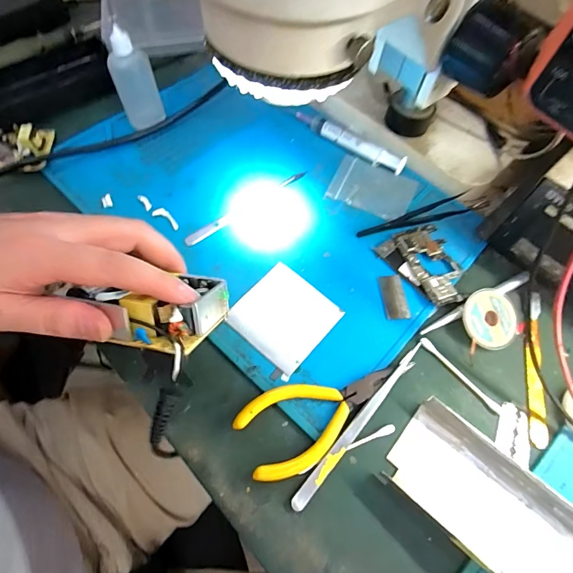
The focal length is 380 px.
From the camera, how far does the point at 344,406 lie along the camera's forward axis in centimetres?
25.3

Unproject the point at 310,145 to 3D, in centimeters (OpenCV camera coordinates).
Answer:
(2.4, -14.1, 37.6)

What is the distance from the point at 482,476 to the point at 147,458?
13.27 inches

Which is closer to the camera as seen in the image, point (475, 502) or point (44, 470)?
point (475, 502)

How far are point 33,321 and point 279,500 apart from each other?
0.576ft

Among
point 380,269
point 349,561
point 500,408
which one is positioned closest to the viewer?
point 349,561

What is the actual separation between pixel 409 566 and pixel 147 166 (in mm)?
365

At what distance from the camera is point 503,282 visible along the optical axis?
1.014 ft

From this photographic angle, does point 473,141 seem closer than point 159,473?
Yes

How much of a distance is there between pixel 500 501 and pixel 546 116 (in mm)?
230

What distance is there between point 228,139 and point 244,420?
0.890ft

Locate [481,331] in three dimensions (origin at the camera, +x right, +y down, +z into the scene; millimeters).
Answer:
(146, 34, 283)

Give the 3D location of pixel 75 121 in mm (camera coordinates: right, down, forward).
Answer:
(-209, -164, 373)

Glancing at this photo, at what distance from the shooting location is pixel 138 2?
44.4 cm

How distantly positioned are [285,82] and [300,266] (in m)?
0.15

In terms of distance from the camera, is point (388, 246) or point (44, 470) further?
point (44, 470)

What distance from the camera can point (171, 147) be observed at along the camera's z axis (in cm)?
36.0

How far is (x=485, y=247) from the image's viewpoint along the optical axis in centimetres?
32.8

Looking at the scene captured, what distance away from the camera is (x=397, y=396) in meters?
0.27

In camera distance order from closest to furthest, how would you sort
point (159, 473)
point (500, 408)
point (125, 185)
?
point (500, 408) < point (125, 185) < point (159, 473)

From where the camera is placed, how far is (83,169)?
1.119 feet

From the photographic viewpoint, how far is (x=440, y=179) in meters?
0.35

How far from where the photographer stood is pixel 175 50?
1.404 feet
